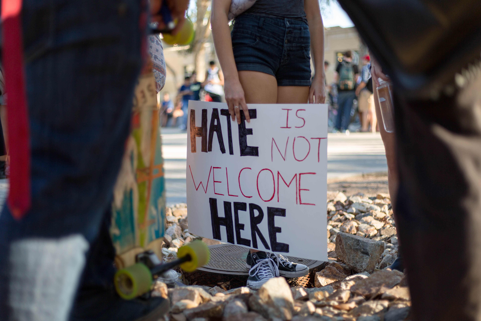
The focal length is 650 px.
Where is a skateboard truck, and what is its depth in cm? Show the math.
Pixel: (154, 268)
Endpoints: (115, 286), (208, 247)
Span in pixels = sqrt((208 - 115)^2 + (286 - 247)^2) = 101 px
Actual span: about 25.7 cm
Depth = focal length * actual span / span in pixels = 650 * 25.7 / 101 = 165.4 cm
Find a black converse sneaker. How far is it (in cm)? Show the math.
Pixel: (281, 264)
Endpoints: (247, 255), (308, 272)
Span in pixels = sqrt((308 - 247)^2 + (272 - 255)^2) = 63 px
Actual span: about 23.9 cm
Depth = focal length * actual span / span in pixels = 650 * 23.9 / 63 = 246.6 cm
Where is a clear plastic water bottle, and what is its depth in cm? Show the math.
Pixel: (386, 104)
Endpoints: (383, 80), (389, 132)
Span in pixels = sqrt((389 - 383)^2 + (132 - 80)^2) = 52 px
Actual span: about 18.5 cm
Depth = focal length * actual span / span in pixels = 650 * 18.5 / 52 = 231.2 cm
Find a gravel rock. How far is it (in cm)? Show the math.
Pixel: (376, 283)
Endpoints: (351, 291), (399, 276)
Span in pixels = sqrt((399 - 351)^2 + (291 - 276)^2) = 50 px
Actual span: about 16.1 cm
Depth = focal length * actual span / span in pixels = 650 * 16.1 / 50 = 209.3 cm
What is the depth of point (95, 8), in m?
1.406
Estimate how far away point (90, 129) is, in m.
1.406
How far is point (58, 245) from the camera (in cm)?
141.9
